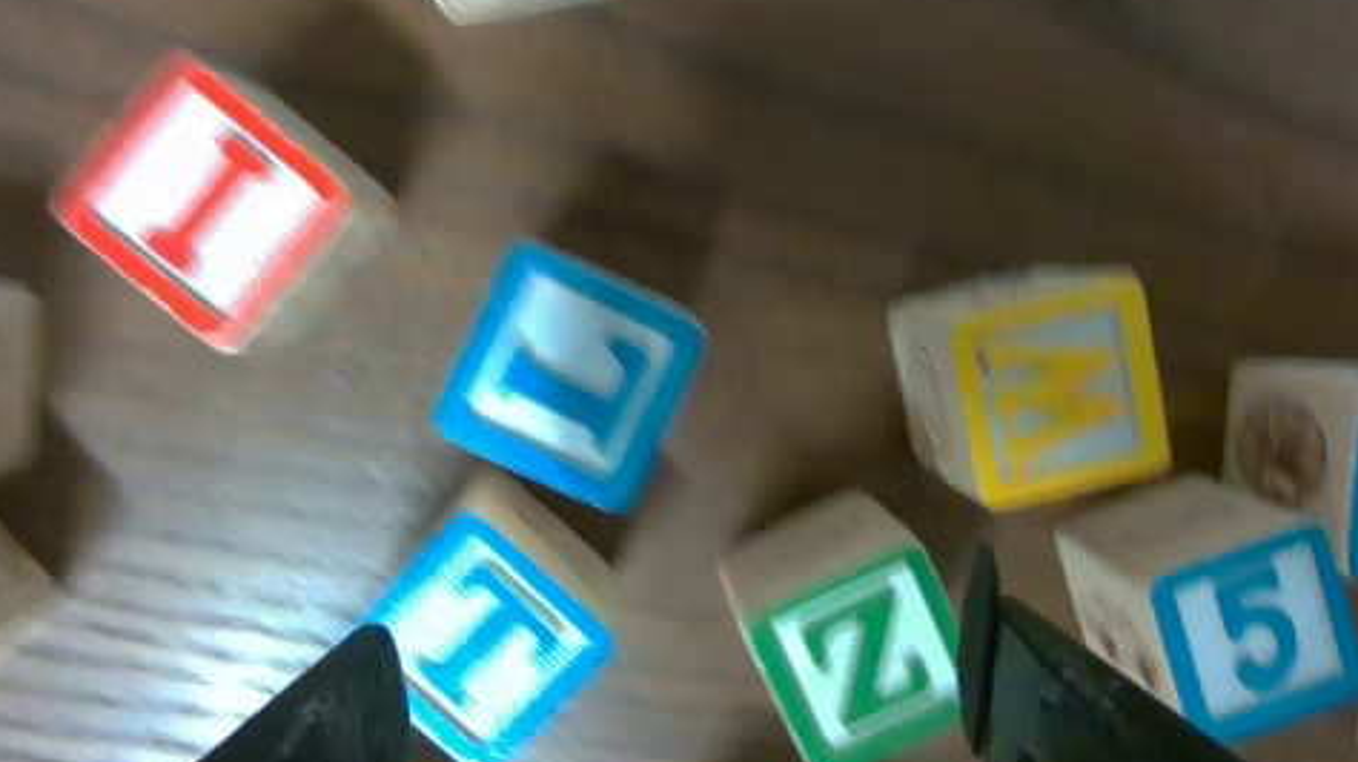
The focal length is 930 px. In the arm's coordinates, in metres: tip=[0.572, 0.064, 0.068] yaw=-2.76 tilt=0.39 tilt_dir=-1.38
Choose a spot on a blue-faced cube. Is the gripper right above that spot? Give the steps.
Blue-faced cube: pixel (574, 373)
Where the gripper would land: (633, 528)
Gap right in the picture ≈ -0.010 m
Gap up in the picture ≈ 0.030 m
Picture right, in the arm's axes = (cos(yaw), sin(yaw)) = (cos(-2.76), sin(-2.76)) = (-0.928, -0.372)
Picture up, in the arm's axes = (-sin(yaw), cos(yaw)) = (0.372, -0.928)
Move = gap right · picture right + gap up · picture up = -0.010 · (-0.928, -0.372) + 0.030 · (0.372, -0.928) = (0.020, -0.024) m
Goal = tip + move = (0.572, 0.064) + (0.020, -0.024) = (0.592, 0.040) m
Length of the move = √(0.020² + (-0.024)²) = 0.031 m
Lined up (within 0.02 m)? 0.031 ≥ 0.02, so no
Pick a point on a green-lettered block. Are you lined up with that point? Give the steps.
Green-lettered block: pixel (835, 588)
Where the gripper would land: (633, 528)
Gap right in the picture ≈ 0.029 m
Gap up in the picture ≈ -0.002 m
Picture right, in the arm's axes = (cos(yaw), sin(yaw)) = (cos(-2.76), sin(-2.76)) = (-0.928, -0.372)
Picture up, in the arm's axes = (-sin(yaw), cos(yaw)) = (0.372, -0.928)
Move = gap right · picture right + gap up · picture up = 0.029 · (-0.928, -0.372) + (-0.002) · (0.372, -0.928) = (-0.028, -0.009) m
Goal = tip + move = (0.572, 0.064) + (-0.028, -0.009) = (0.544, 0.055) m
Length of the move = √((-0.028)² + (-0.009)²) = 0.029 m
Lined up (within 0.02 m)? 0.029 ≥ 0.02, so no
